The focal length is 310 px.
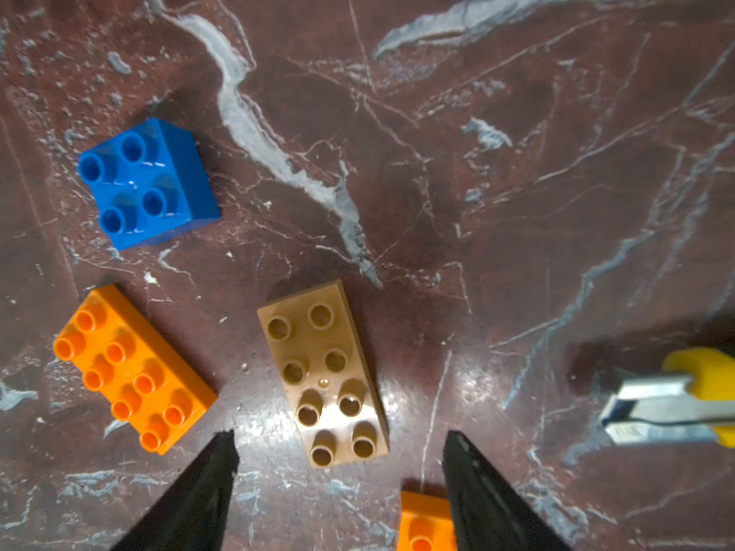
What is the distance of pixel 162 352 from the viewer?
0.118 meters

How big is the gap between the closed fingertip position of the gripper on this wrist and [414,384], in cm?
4.0

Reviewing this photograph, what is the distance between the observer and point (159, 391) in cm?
11.8

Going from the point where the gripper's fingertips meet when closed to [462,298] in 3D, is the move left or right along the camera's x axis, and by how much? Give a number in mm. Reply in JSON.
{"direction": "right", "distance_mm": 43}

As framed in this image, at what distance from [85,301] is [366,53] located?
137 mm

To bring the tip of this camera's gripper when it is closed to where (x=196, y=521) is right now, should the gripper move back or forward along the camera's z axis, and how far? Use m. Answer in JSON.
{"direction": "back", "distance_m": 0.026}

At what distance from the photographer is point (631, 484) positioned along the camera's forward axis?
12.7 cm

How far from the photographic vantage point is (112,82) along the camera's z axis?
0.106m

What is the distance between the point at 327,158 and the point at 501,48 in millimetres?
64

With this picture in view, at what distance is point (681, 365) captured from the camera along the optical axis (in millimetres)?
109

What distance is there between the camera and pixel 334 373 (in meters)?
0.113

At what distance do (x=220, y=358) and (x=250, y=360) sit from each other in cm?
1.3

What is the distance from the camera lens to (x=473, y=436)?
0.127 metres

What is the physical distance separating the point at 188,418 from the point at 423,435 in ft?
0.310

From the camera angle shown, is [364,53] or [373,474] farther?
[373,474]

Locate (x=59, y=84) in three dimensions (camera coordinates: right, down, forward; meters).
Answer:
(-0.120, -0.069, 0.107)

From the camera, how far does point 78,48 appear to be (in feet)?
0.344

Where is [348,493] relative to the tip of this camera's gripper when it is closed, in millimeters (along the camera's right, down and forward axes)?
(1, 38, 39)

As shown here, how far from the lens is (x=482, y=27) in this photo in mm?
101

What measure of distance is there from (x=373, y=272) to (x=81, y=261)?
12.3cm

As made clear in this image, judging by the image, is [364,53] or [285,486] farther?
[285,486]

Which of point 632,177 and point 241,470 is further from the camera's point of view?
point 241,470

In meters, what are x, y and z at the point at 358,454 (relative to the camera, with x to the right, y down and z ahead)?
(-0.004, 0.062, 0.115)

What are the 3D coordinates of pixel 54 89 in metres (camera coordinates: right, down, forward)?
(-0.122, -0.068, 0.108)

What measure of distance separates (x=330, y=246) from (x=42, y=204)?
0.123 m
